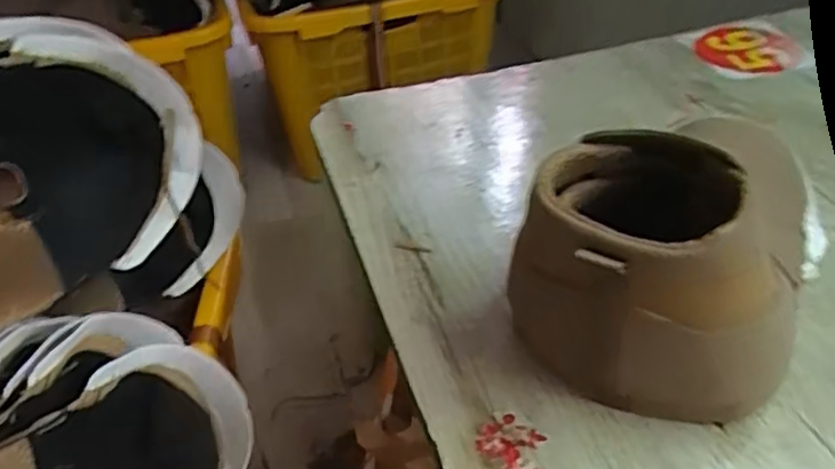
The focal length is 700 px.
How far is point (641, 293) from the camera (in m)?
0.319
